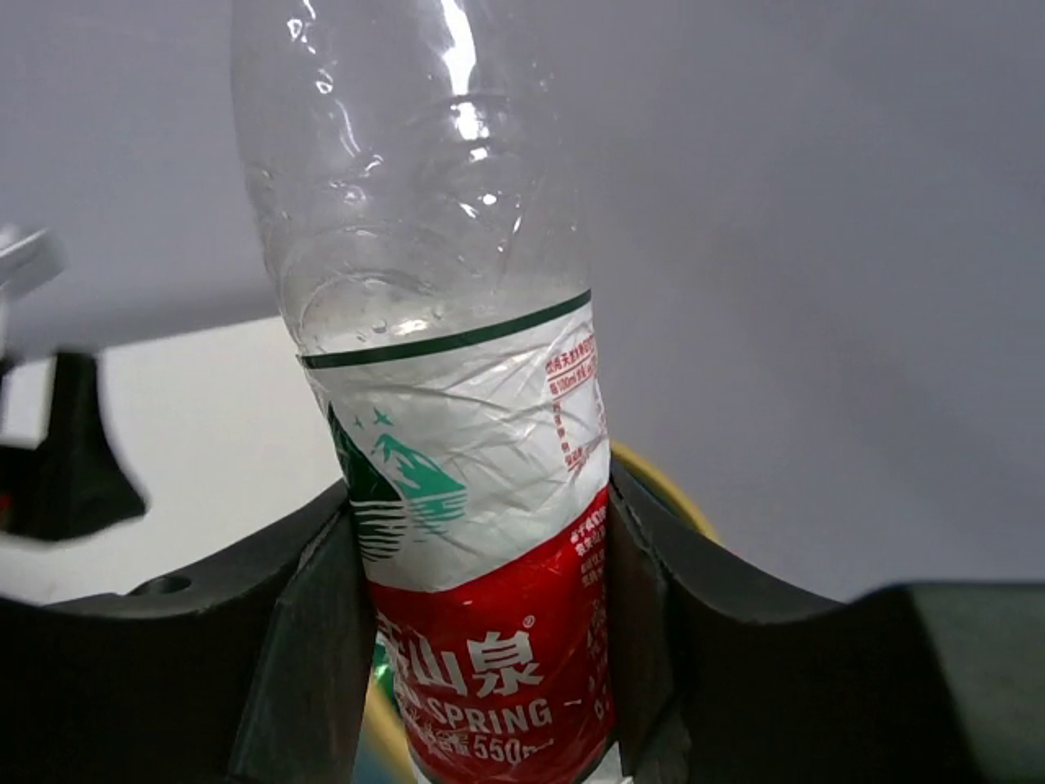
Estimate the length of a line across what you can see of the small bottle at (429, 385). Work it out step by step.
Actual size: about 4.6 cm
Edge pixels: (322, 406), (596, 354)
Size in pixels = sqrt((596 - 322)^2 + (406 - 354)^2) = 279 px
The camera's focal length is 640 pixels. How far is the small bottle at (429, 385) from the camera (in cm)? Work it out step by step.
Depth = focal length * actual size / size in pixels = 640 * 4.6 / 279 = 10.6 cm
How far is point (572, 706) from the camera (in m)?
0.111
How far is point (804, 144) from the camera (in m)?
0.478
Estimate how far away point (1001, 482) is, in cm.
43.7
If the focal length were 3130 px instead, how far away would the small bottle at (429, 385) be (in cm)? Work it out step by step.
Depth = focal length * actual size / size in pixels = 3130 * 4.6 / 279 = 51.6 cm
